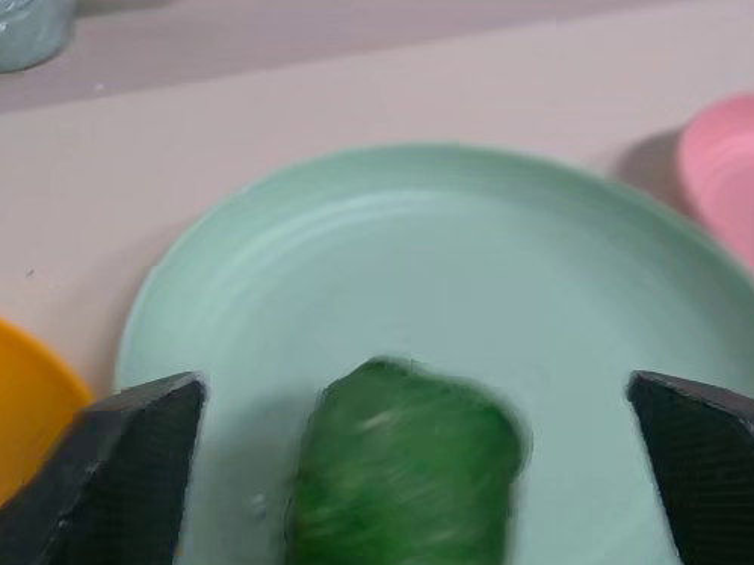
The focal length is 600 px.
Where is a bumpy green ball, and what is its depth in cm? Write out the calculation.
Pixel: (401, 537)
Edge pixels: (288, 500), (509, 537)
Span in the image = √((509 − 288)² + (537 − 500)²) = 224 px
Real span ≈ 4.1 cm
Depth = focal length × real span ÷ span in the image = 600 × 4.1 ÷ 224 = 11.0 cm
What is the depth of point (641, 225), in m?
0.208
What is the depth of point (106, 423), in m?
0.075
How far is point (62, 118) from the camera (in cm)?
26.7
